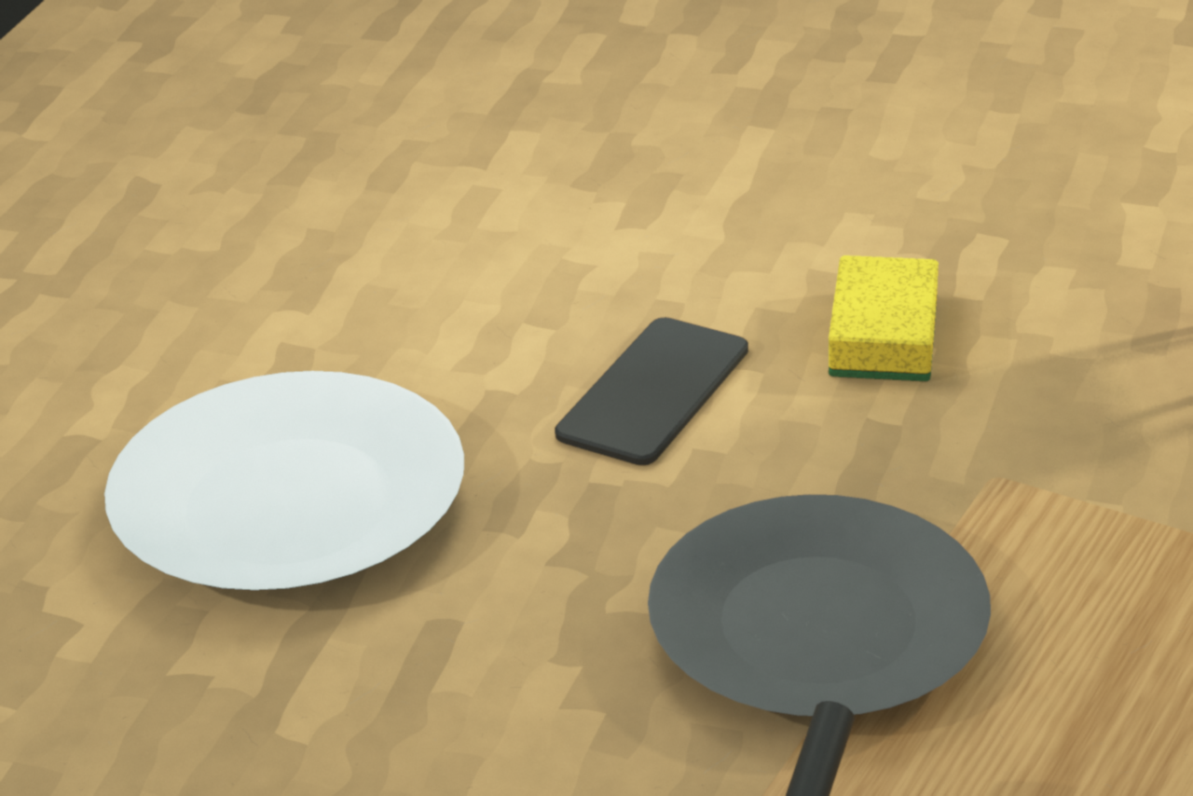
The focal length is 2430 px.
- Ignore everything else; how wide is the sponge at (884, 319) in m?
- 0.07m wide.
